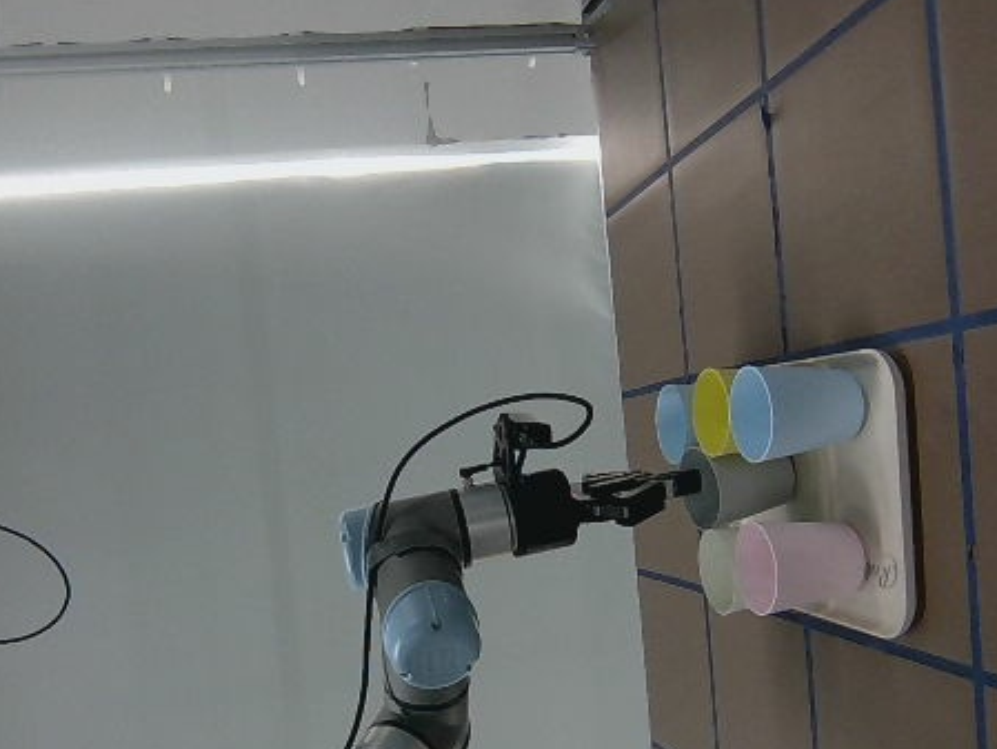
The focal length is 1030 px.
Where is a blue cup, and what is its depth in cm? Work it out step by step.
Location: (791, 410)
Opposite edges: (730, 416), (865, 406)
Size in pixels = sqrt((865 - 730)^2 + (416 - 406)^2) = 135 px
Physical size: about 10.2 cm
Depth = focal length * physical size / size in pixels = 1030 * 10.2 / 135 = 77.8 cm
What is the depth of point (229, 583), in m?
2.590
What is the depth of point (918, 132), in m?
0.707
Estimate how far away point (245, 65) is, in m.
1.351
